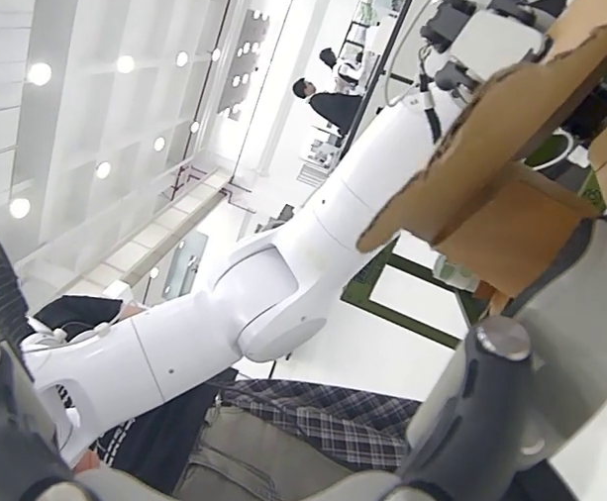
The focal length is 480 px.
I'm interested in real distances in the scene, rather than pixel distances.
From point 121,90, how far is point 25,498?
240.19 inches

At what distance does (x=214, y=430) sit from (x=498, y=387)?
68.7cm

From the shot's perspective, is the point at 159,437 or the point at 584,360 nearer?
the point at 584,360

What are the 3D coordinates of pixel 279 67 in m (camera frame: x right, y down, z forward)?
(-0.342, -2.563, 6.323)

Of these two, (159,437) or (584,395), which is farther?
(159,437)

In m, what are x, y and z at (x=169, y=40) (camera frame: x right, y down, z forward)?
(-1.755, -2.765, 5.775)

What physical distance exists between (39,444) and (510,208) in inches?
4.42

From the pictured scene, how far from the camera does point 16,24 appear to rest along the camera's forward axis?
150.46 inches

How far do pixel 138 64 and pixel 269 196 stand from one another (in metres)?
2.452

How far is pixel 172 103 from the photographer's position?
637.3 centimetres

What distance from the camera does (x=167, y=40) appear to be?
5749 mm

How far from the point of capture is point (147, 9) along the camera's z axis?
5.253 m

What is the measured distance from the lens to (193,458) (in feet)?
2.185

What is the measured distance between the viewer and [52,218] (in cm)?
523.0

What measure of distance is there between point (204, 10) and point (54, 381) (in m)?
6.819

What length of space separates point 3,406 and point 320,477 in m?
0.690

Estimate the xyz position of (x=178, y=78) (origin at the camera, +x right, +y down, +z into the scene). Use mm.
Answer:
(-1766, -2435, 6304)

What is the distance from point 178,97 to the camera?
6436 mm

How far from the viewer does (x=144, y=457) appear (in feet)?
2.177

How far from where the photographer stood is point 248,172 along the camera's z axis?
6675mm
